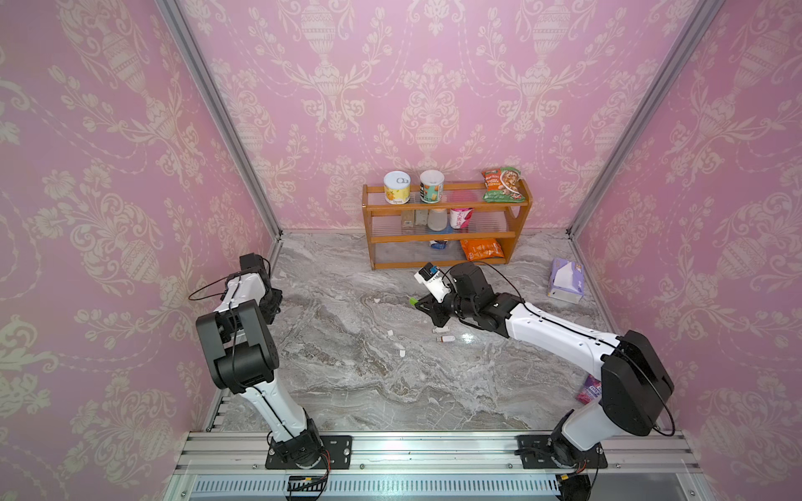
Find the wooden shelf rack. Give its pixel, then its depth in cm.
(465, 227), 99.5 cm
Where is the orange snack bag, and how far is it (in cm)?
(483, 248), 111.4 cm
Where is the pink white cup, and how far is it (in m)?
(460, 218), 0.984 m
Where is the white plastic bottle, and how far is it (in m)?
(437, 218), 1.007 m
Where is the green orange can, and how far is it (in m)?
(431, 180), 0.862 m
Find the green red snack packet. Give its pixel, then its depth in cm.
(503, 185), 88.8 cm
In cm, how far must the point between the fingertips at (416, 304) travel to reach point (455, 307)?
14.5
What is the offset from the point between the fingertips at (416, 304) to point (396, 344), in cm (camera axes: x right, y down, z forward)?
-5.6, 13.4, 10.9
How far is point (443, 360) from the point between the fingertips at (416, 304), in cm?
20.5
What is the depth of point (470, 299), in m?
0.648
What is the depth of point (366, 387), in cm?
85.6
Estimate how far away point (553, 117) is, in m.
0.903
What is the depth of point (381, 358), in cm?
90.6
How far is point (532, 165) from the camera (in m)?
1.034
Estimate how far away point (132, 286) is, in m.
0.629
